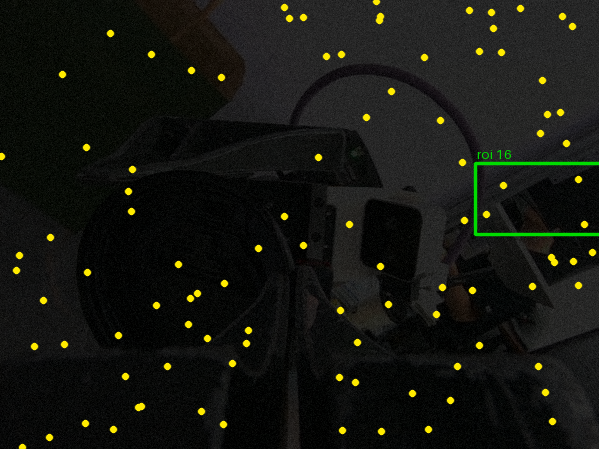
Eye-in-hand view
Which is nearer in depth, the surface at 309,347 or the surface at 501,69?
The surface at 309,347.
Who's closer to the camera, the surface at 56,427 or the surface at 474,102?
The surface at 56,427.
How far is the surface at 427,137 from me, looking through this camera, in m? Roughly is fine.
Approximately 0.70 m.
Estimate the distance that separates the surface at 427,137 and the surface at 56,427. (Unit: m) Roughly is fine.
Approximately 0.73 m.
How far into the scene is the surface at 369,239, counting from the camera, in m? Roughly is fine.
Approximately 0.24 m.
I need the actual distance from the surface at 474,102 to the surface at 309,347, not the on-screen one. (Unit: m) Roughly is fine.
Approximately 0.67 m.
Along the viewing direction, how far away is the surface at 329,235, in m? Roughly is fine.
Approximately 0.24 m.
